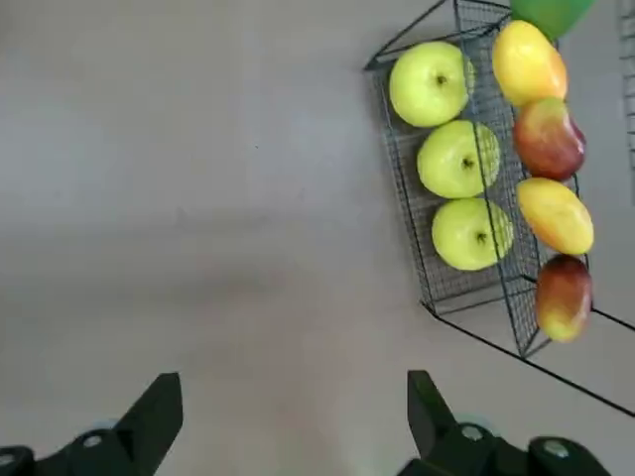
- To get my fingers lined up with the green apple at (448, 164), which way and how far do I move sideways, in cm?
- Right: 18 cm
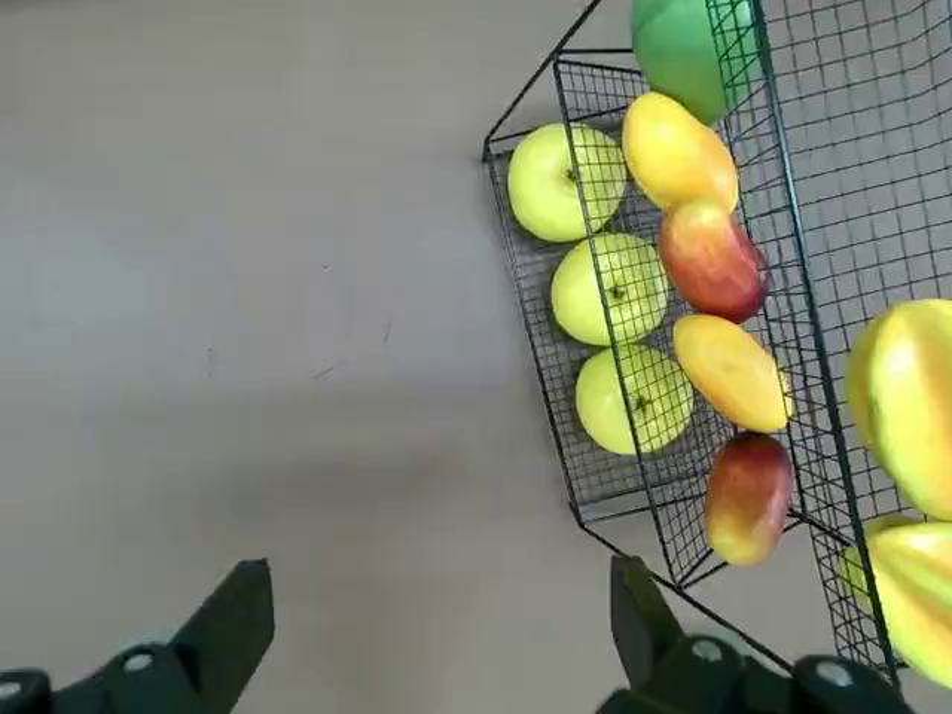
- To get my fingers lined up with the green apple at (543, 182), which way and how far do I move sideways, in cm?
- Right: 7 cm
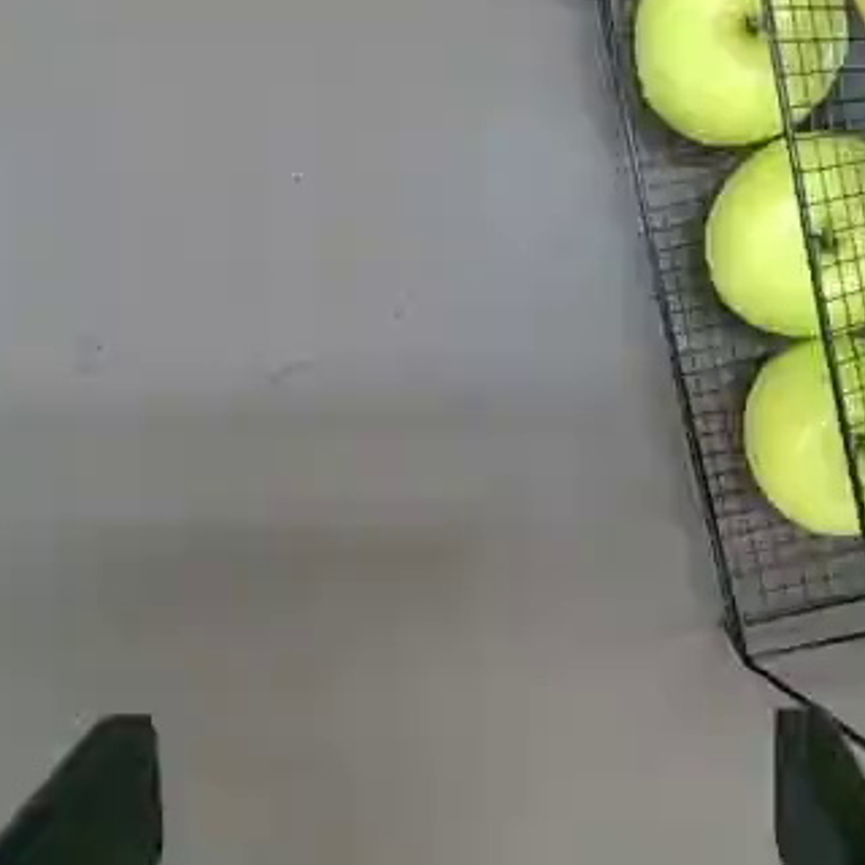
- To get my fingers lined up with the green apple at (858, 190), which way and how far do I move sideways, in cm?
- Right: 17 cm
